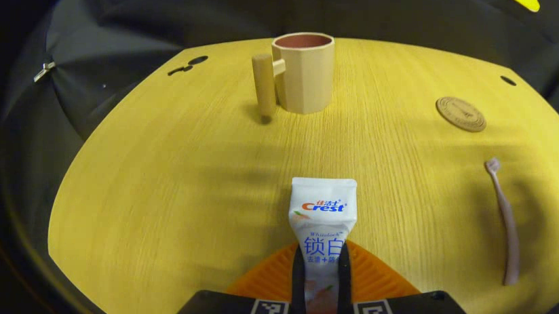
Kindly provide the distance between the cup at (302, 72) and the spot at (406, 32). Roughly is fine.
Roughly 396 mm

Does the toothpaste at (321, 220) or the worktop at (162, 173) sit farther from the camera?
The worktop

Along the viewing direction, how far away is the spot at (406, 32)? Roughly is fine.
Roughly 388 mm

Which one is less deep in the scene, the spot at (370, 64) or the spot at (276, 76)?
The spot at (276, 76)

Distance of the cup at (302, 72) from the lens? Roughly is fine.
Roughly 235 mm

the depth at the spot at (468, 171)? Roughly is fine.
Roughly 183 mm

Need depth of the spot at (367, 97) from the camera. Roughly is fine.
Roughly 294 mm

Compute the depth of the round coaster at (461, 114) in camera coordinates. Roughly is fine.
Roughly 244 mm

